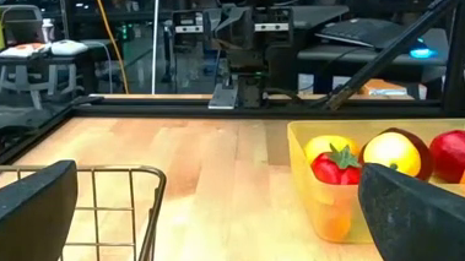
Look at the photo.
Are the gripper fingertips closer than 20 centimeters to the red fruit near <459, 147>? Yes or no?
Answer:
No
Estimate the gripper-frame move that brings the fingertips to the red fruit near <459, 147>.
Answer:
Right 26.6 centimeters; down 11.8 centimeters; forward 26.6 centimeters
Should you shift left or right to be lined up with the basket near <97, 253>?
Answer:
Left
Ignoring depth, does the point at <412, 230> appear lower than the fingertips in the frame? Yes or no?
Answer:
Yes
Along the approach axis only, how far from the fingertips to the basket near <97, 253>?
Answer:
~19.4 centimeters
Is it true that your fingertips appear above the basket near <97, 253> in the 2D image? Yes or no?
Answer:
Yes
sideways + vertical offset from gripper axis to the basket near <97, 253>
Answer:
Left 9.1 centimeters; down 18.9 centimeters
